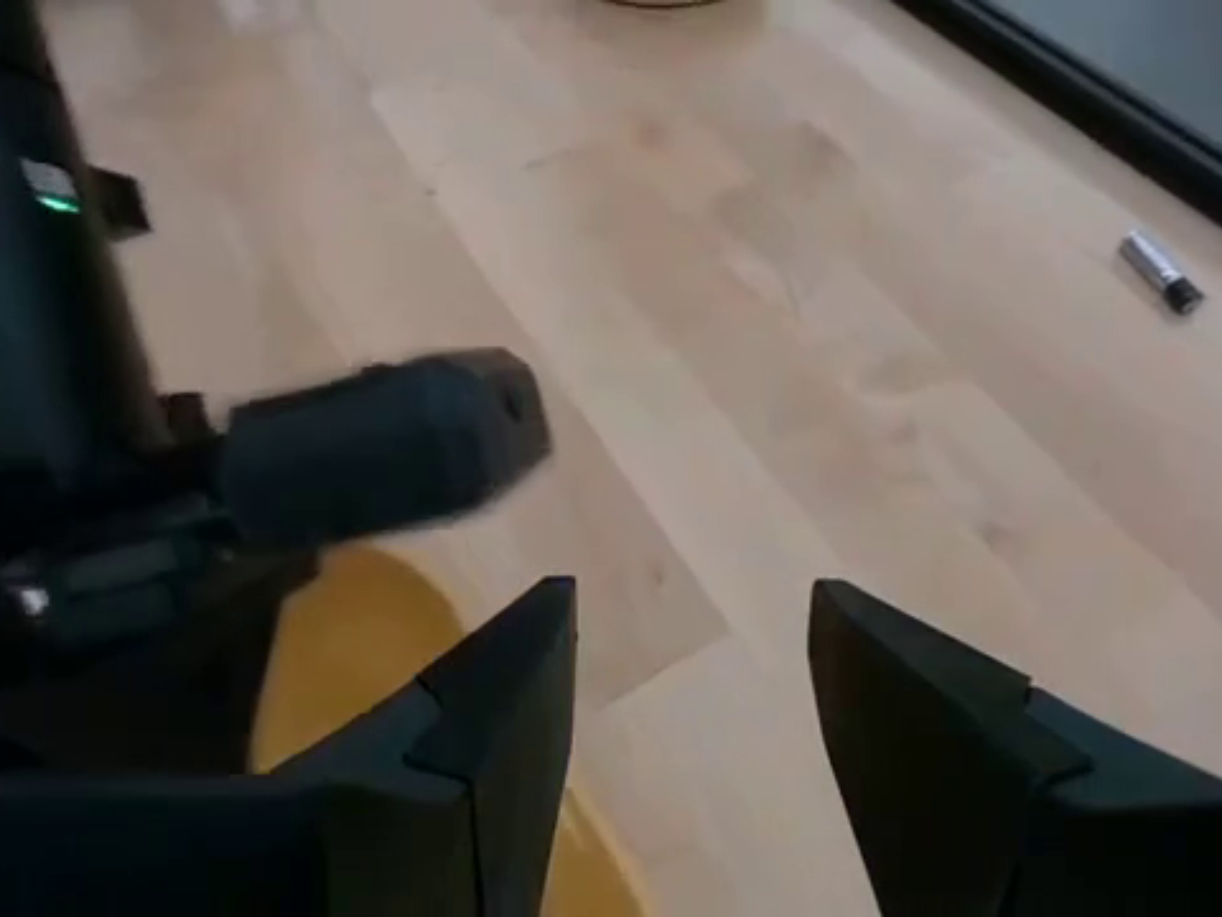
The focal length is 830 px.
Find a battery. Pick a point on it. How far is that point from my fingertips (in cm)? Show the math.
Where the fingertips would meet: pixel (704, 601), depth ≈ 10.9 cm
Battery: pixel (1144, 255), depth ≈ 35.4 cm
Ahead = object depth - fingertip depth = 35.4 - 10.9 = 24.5 cm
Right of the fingertips ≈ 21.5 cm
Down from the fingertips ≈ -10.7 cm
Distance = √(ahead² + right² + down²) = √(24.5² + 21.5² + (-10.7)²) = 34.3 cm
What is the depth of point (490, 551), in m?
0.284
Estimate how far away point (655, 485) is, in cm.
29.8
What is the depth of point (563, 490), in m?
0.298
